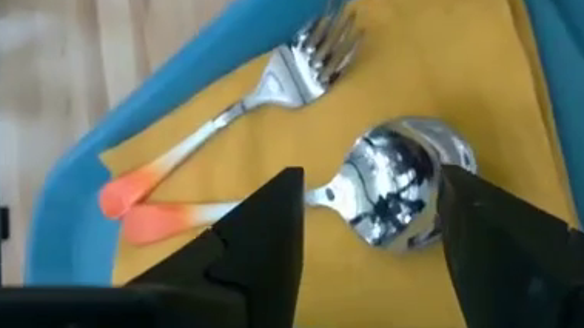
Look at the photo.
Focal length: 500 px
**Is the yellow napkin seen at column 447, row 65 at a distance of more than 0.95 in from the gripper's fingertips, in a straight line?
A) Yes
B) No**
A) Yes

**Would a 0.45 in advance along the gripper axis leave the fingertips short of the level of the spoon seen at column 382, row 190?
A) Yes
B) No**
A) Yes

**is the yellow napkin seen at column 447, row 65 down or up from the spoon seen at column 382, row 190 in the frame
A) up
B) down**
A) up

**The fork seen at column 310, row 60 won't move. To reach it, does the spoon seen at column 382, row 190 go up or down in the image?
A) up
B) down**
A) up

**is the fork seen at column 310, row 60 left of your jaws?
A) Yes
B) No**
A) Yes

